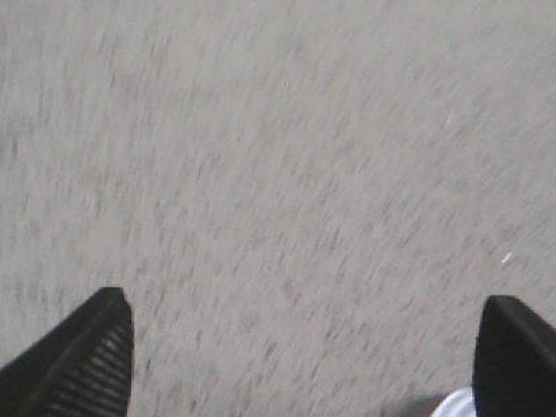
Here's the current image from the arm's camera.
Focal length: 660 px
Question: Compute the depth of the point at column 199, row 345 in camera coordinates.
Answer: 213 millimetres

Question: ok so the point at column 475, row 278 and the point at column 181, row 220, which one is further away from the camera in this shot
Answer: the point at column 475, row 278

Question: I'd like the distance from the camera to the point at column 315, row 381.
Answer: 226 millimetres

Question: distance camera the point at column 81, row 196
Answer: 220 millimetres

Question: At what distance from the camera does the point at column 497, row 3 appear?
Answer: 458 millimetres

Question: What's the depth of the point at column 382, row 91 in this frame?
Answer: 333 millimetres

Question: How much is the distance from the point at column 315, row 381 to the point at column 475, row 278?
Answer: 103 millimetres

